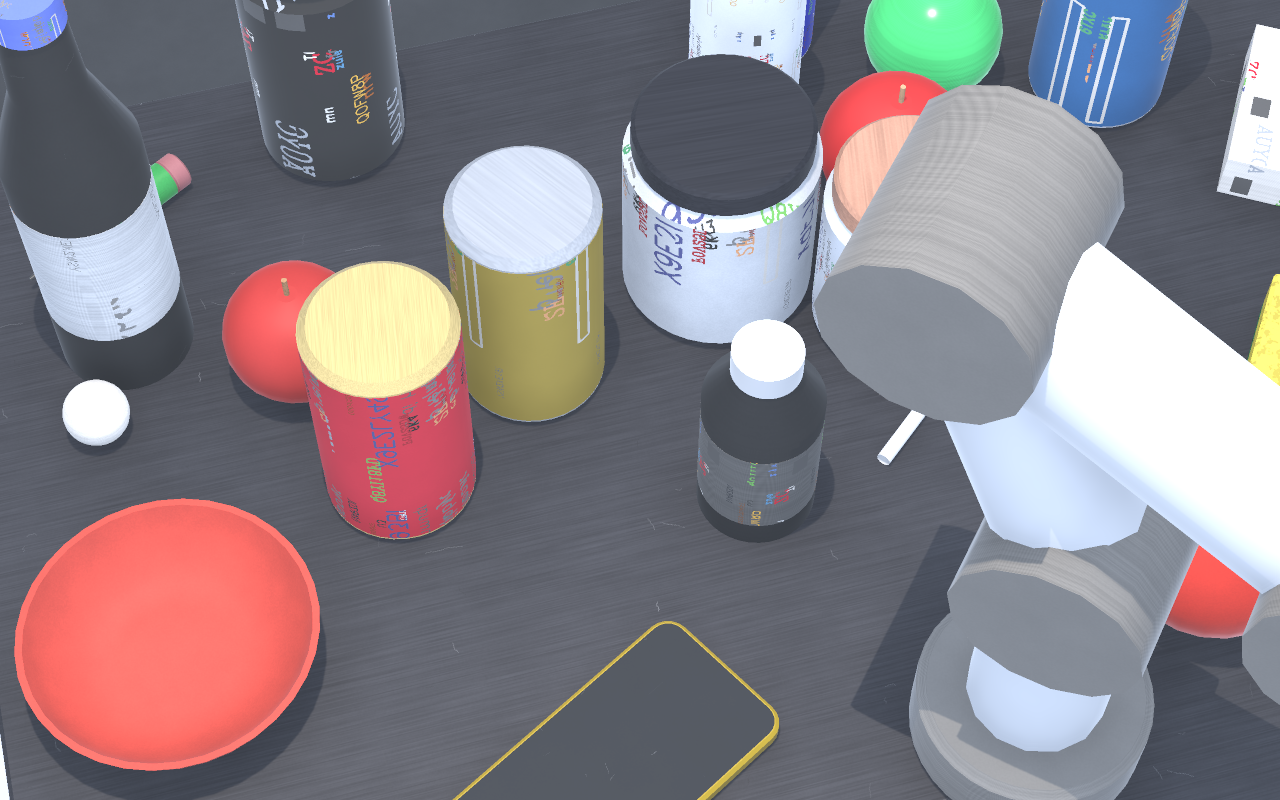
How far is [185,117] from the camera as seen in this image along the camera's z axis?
114.5 cm

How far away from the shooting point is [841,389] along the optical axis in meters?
1.061

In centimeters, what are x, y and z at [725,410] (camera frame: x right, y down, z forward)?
(3.5, 0.4, 95.3)

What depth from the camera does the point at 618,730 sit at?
961 millimetres

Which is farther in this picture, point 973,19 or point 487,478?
point 973,19

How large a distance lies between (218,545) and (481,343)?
5.57 inches

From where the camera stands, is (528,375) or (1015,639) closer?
(1015,639)

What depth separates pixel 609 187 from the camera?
1123 mm

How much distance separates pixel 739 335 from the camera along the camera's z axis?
3.091 ft

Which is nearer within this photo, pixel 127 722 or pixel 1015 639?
pixel 1015 639

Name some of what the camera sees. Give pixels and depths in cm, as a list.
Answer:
- bowl [167, 634]: 98.8 cm
- can [528, 280]: 95.5 cm

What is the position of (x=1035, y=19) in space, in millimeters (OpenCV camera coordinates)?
(200, -192, 1182)

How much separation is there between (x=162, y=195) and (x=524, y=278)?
0.239 m

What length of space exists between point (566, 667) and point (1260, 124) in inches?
16.79

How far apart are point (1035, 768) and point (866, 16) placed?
1.291 ft

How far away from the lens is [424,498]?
990mm

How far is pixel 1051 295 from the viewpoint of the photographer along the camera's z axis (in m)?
0.710

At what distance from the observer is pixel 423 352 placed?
0.924 m
